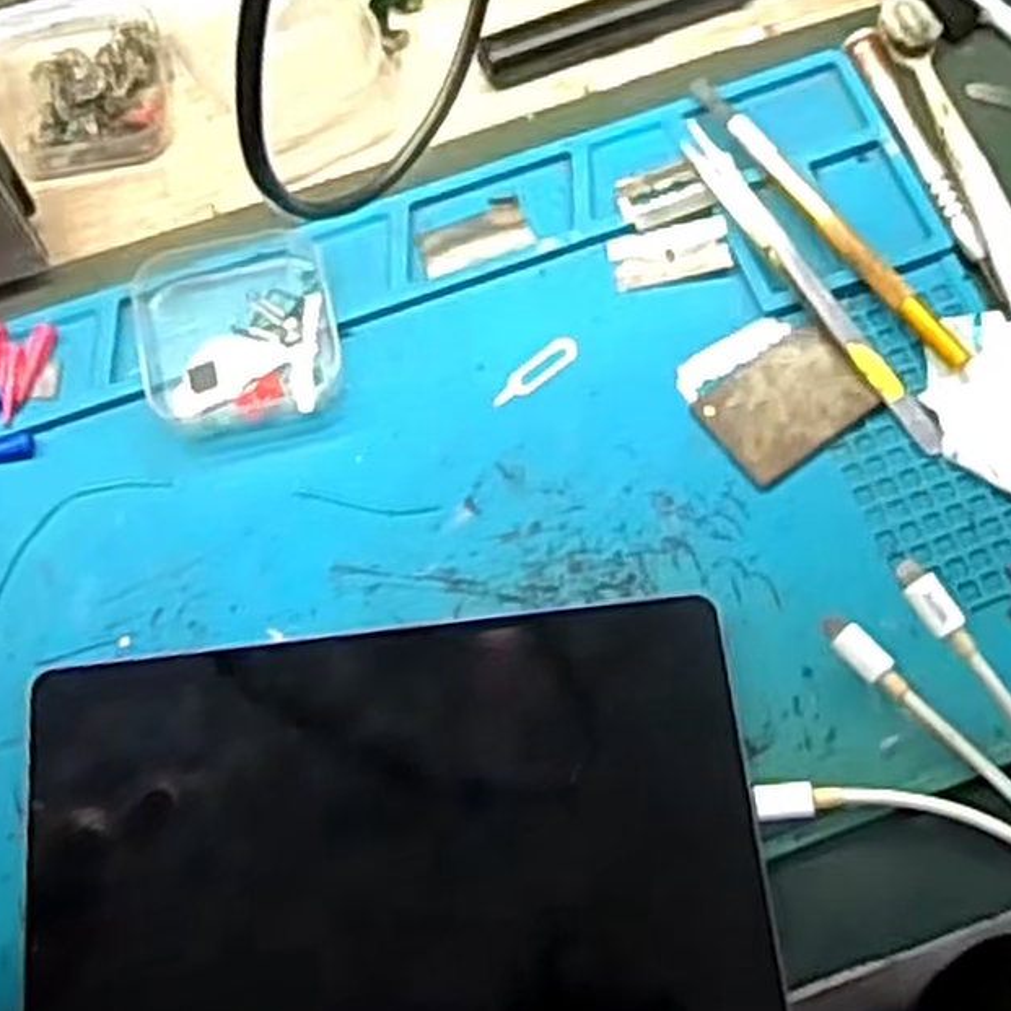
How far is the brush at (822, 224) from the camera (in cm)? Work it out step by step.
Opposite edges: (697, 86), (966, 369)
True span parallel to the image plane: about 13.1 cm
Apparent span = sqrt((966 - 697)^2 + (369 - 86)^2) = 390 px
Focal length: about 1280 px
Distance from the camera = focal length * true span / apparent span = 1280 * 13.1 / 390 = 43.0 cm
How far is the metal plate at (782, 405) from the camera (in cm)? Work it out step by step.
Opposite edges: (711, 439), (836, 347)
True span parallel to the image plane: about 5.0 cm
Apparent span = sqrt((836 - 711)^2 + (439 - 347)^2) = 155 px
Distance from the camera = focal length * true span / apparent span = 1280 * 5.0 / 155 = 41.3 cm
